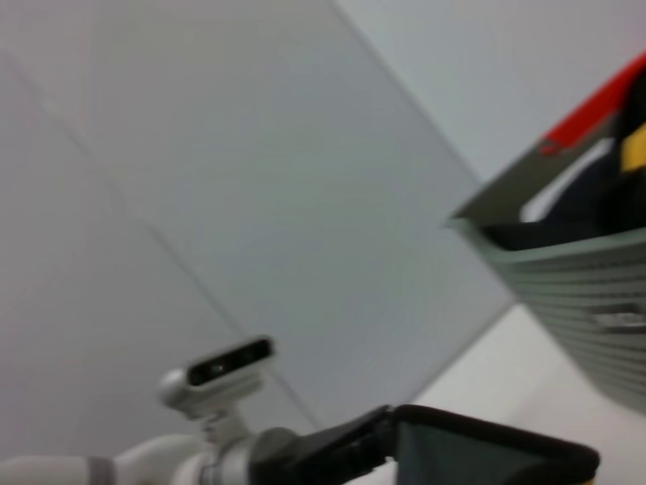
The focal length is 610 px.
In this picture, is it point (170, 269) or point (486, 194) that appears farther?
point (170, 269)

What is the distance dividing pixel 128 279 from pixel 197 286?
8.4cm

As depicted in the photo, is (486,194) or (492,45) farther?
(492,45)

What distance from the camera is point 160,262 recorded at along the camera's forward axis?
782mm

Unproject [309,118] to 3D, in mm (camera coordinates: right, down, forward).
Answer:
(-29, -177, 861)

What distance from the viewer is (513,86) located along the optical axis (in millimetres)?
795

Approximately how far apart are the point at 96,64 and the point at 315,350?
473 mm

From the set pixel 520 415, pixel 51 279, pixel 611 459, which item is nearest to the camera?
pixel 611 459

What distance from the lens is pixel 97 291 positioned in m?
0.76

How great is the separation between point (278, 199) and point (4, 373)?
389 mm

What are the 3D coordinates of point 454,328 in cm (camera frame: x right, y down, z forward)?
(17.1, 11.6, 83.9)

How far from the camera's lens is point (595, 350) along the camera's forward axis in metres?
0.45

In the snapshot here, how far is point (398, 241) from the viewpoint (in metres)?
0.85

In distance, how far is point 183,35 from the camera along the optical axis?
0.84 m

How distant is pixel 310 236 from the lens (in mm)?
830

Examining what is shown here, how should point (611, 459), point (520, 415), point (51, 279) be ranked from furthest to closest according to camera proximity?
point (51, 279)
point (520, 415)
point (611, 459)

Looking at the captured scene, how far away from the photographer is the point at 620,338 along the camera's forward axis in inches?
15.66

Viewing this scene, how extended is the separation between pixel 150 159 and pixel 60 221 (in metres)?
0.14

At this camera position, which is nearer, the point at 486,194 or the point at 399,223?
the point at 486,194

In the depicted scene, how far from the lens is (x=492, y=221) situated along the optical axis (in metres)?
0.51

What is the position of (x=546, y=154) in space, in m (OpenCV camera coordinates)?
(0.186, -0.077, 0.527)

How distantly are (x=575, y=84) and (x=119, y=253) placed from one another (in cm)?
59.8

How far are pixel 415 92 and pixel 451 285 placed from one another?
284mm
